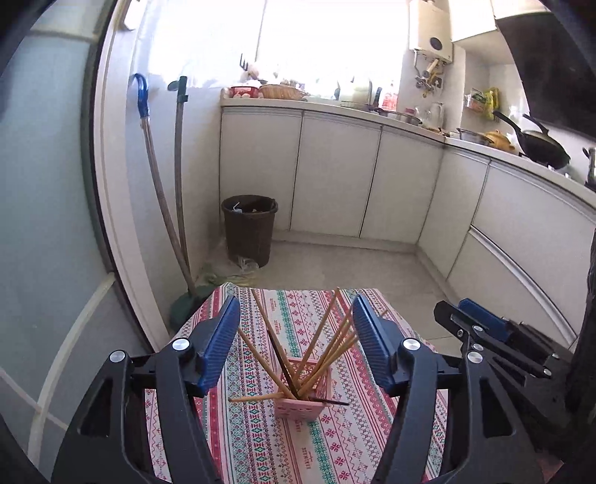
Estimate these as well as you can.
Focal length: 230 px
Query: What depth does the camera see the spot at pixel column 179, row 382 at?
a. 18.6 cm b. 10.5 cm c. 3.4 cm d. 6.0 cm
Result: d
Query: How far does the camera sit from the spot at pixel column 368, row 215?
a. 455.1 cm b. 123.9 cm c. 872.2 cm d. 237.5 cm
Result: b
Query: what is distance of the spot at pixel column 149, row 314 to the camera
a. 54.3 cm b. 19.1 cm c. 38.3 cm d. 27.1 cm
Result: c
Query: Could you estimate how far the spot at pixel column 403, row 161 is from the camera?
a. 179.0 cm b. 108.1 cm c. 65.2 cm d. 296.6 cm
Result: b
